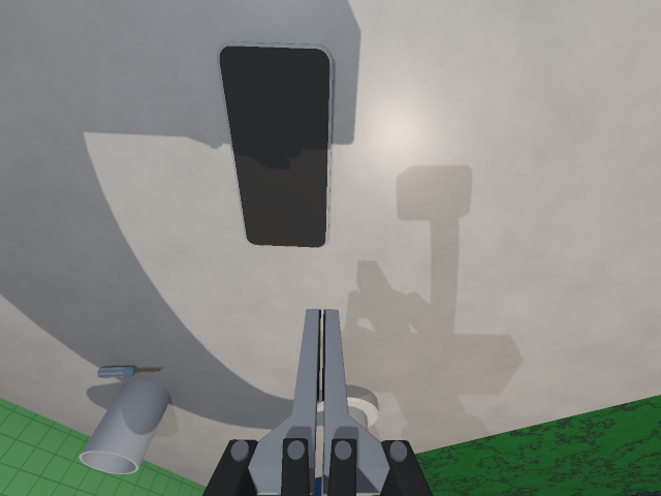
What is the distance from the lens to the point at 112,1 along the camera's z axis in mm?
184

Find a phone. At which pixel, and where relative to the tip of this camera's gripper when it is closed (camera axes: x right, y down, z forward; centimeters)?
(280,138), offset (-3.2, -11.1, 8.5)

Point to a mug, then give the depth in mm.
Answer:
(126,428), 372 mm

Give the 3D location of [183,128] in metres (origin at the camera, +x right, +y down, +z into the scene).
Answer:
(-0.107, -0.087, 0.226)

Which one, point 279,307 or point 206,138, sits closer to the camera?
point 206,138

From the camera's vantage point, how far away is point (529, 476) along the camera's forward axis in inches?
80.51

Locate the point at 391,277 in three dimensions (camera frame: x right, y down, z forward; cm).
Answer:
(6.0, 2.9, 30.1)

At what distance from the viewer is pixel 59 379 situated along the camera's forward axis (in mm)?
424

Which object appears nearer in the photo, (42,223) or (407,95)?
(407,95)

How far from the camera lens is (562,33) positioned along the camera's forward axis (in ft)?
0.61

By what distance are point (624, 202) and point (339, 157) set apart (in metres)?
0.23

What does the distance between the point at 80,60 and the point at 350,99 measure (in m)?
0.18

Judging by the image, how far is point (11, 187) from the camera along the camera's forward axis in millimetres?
257

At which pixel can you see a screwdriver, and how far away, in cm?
(121, 371), 38.9 cm

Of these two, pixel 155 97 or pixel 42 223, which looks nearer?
pixel 155 97

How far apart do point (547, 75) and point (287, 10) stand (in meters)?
0.17

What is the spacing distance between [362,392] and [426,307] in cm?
16.3

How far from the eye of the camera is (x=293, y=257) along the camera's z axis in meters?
0.29

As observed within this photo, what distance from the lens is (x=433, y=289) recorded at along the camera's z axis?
308 millimetres

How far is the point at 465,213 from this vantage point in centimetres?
25.8
